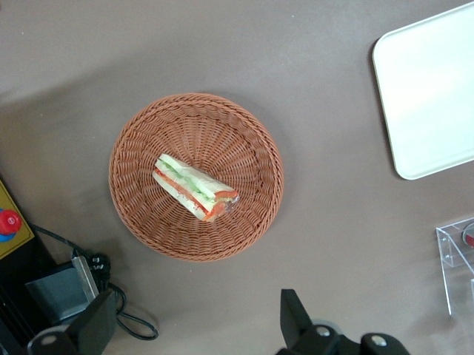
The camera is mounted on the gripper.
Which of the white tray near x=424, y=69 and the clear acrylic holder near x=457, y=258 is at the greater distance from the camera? clear acrylic holder
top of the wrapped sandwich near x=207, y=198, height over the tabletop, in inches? 4.9
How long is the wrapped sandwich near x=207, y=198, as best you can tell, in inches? 5.9
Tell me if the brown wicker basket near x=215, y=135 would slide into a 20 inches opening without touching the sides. yes
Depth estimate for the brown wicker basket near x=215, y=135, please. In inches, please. 19.8
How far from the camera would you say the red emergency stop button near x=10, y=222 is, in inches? 19.1
